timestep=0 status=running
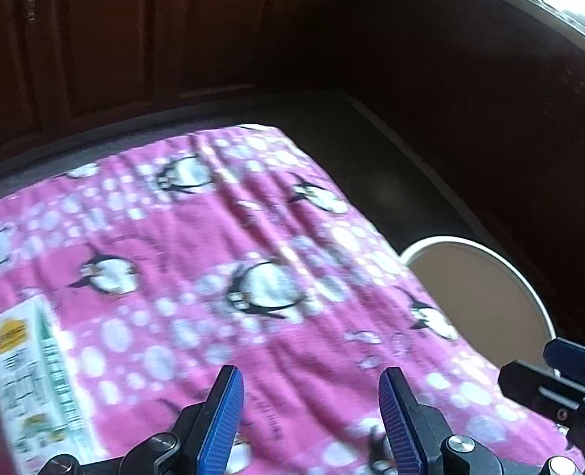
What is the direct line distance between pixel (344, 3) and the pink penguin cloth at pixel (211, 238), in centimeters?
~129.4 cm
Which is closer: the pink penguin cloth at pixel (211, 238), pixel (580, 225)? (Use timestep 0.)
The pink penguin cloth at pixel (211, 238)
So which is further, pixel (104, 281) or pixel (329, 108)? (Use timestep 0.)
Pixel (329, 108)
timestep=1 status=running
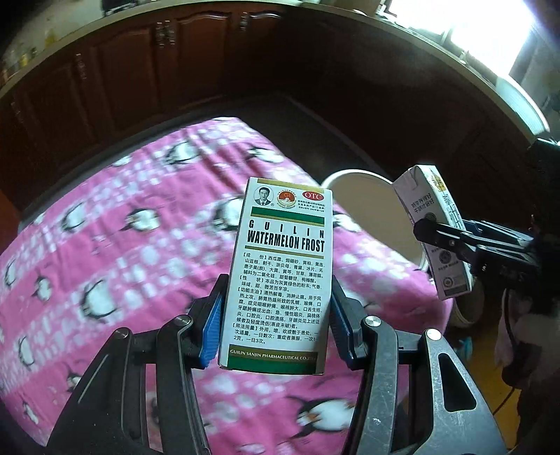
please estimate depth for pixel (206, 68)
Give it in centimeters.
~89.4 cm
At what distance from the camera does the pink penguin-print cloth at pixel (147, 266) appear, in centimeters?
~19.6 cm
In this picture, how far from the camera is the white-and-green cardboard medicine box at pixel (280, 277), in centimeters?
~10.1 cm
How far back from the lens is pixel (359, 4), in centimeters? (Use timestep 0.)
~117.4 cm
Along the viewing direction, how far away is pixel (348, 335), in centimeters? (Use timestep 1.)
~7.1 cm
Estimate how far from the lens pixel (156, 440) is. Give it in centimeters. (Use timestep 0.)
~7.1 cm
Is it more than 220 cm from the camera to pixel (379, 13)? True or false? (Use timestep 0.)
False
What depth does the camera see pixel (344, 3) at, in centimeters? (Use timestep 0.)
~115.3 cm
